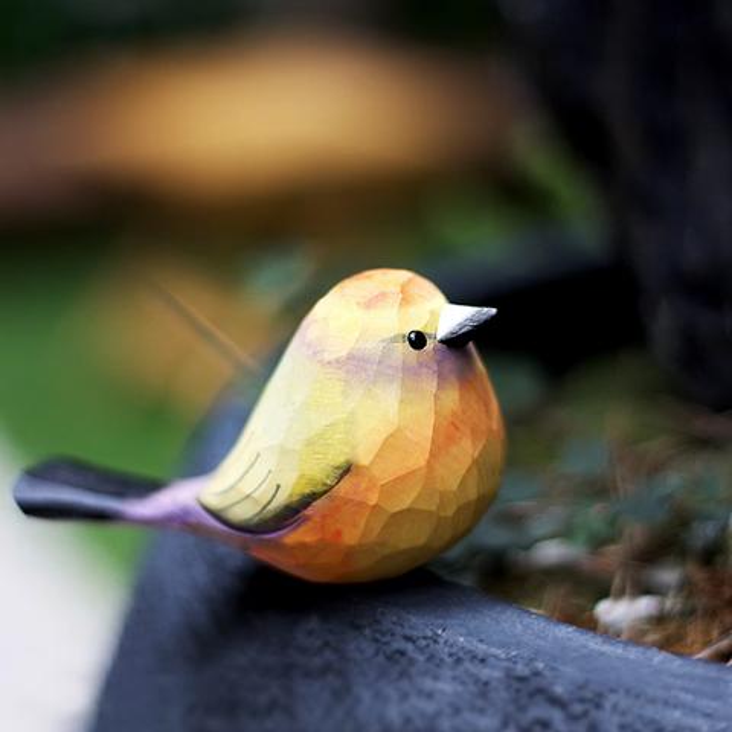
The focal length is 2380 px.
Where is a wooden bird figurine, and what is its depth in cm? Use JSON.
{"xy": [336, 444], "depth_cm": 48.5}
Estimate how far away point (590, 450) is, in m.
0.63
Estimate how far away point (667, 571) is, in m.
0.59
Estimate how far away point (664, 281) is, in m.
0.69
